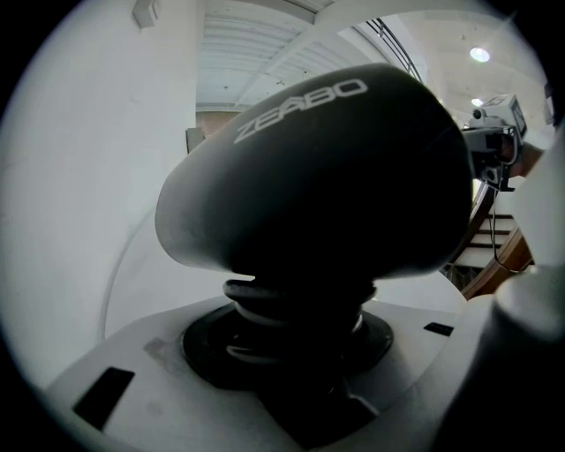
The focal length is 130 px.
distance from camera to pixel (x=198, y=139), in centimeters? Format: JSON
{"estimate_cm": 91.1}
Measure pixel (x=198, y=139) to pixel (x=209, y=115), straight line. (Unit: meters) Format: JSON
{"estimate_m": 4.518}
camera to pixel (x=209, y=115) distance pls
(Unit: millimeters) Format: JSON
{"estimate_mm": 3548}
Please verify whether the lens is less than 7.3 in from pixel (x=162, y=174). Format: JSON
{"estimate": false}
